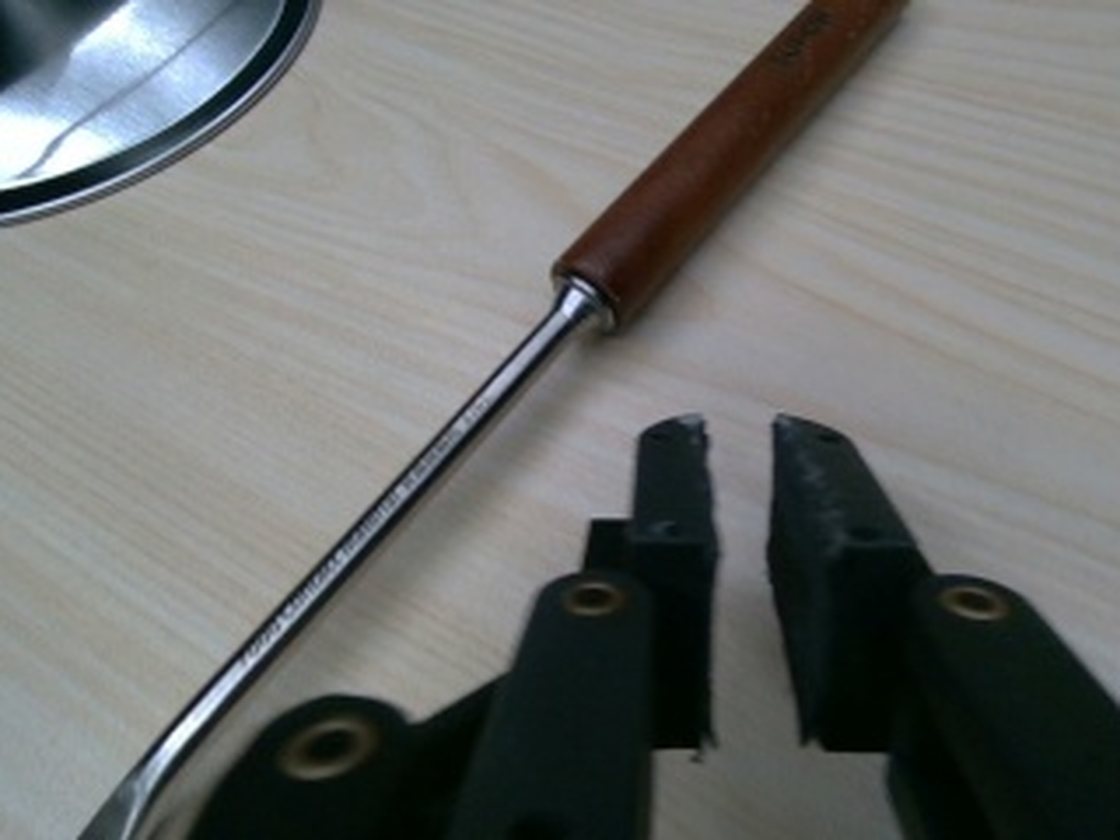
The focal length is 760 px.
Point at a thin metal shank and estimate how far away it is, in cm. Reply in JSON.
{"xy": [215, 694], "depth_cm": 11.1}
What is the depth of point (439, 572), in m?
0.130
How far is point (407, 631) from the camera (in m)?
0.125
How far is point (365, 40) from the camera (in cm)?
20.4
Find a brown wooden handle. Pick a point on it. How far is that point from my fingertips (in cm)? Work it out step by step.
Where the fingertips would meet: at (720, 464), depth ≈ 11.2 cm
Brown wooden handle: at (673, 201), depth ≈ 14.9 cm
Forward = object depth − fingertip depth = 14.9 − 11.2 = 3.7 cm
Right of the fingertips ≈ -0.6 cm
Down from the fingertips ≈ -4.9 cm
Total distance = √(forward² + right² + down²) = √(3.7² + (-0.6)² + (-4.9)²) = 6.2 cm
